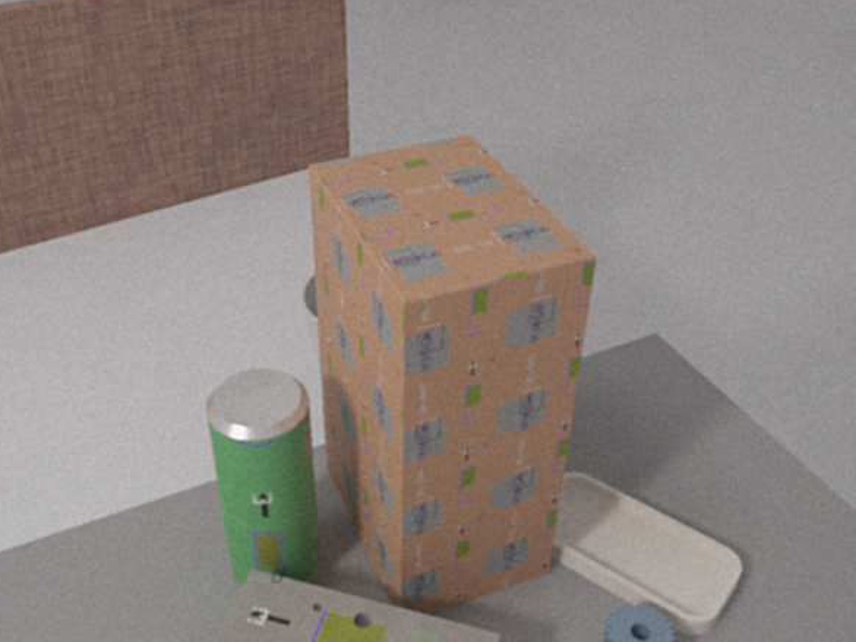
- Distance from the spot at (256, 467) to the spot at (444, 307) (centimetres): 14
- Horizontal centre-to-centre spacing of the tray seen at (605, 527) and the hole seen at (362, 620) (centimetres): 17
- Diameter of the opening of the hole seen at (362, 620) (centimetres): 1
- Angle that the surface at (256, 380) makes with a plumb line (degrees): 90
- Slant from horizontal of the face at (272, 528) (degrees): 90
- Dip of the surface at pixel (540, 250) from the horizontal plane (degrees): 0
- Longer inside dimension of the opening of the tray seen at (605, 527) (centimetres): 11
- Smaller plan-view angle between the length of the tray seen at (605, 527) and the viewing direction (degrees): 55
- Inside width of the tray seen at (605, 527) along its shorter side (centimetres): 5
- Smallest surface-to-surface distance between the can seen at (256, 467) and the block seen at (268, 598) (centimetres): 1
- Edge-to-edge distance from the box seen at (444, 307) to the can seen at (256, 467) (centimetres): 3
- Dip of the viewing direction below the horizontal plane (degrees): 38
